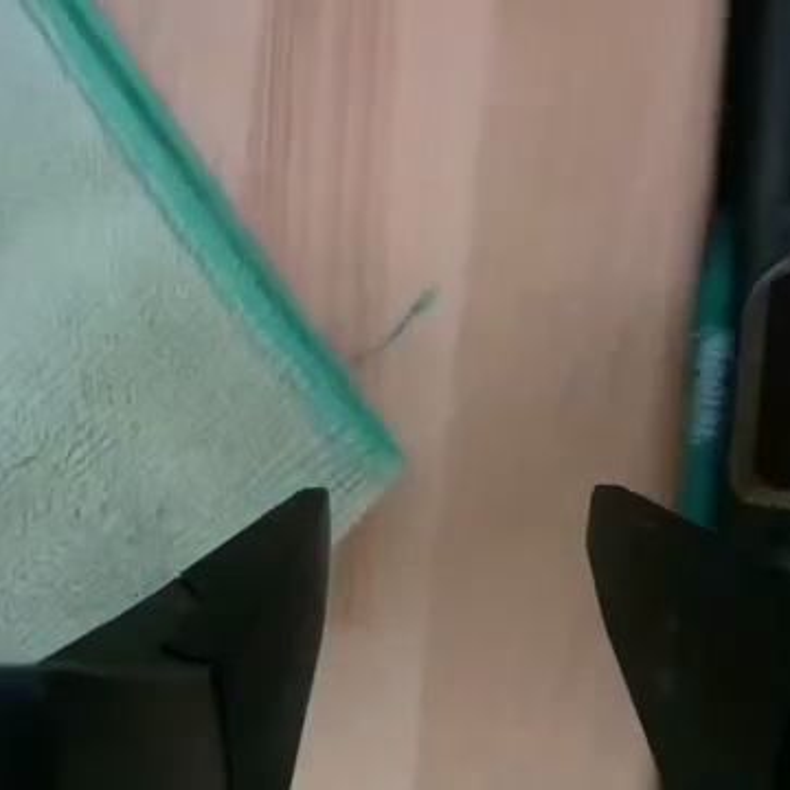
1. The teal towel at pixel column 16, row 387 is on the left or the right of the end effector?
left
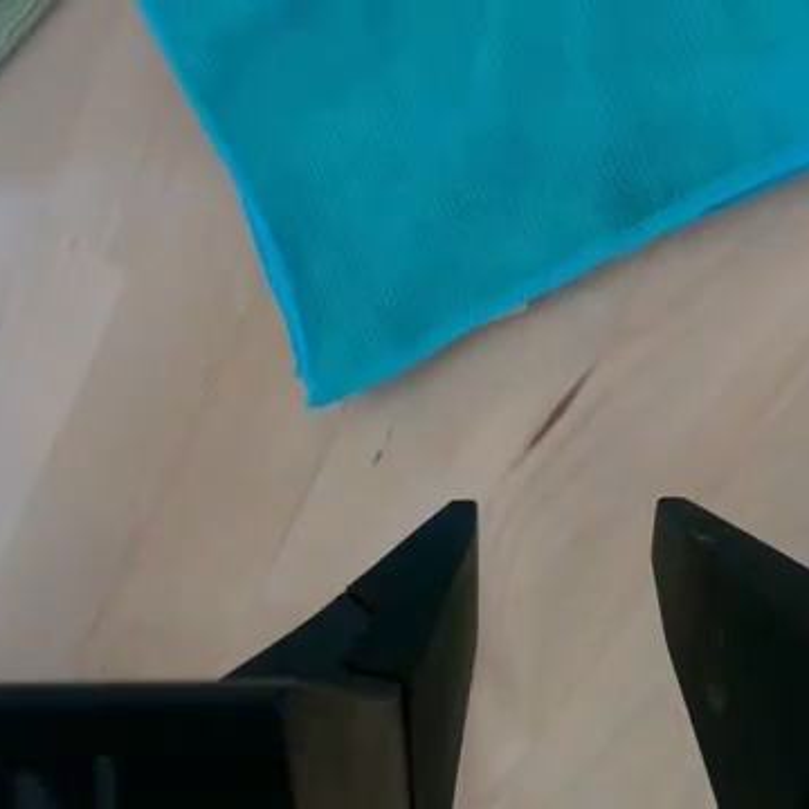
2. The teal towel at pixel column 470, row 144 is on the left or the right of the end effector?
left
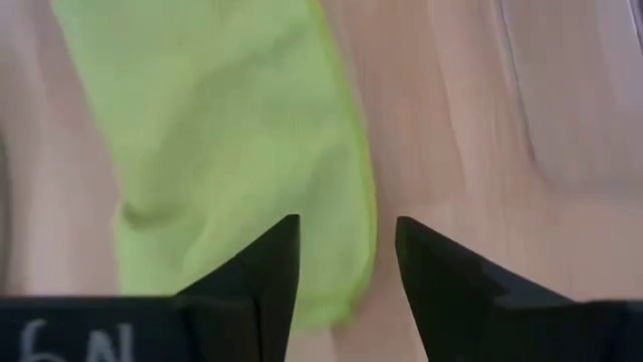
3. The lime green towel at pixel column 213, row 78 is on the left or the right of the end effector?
left
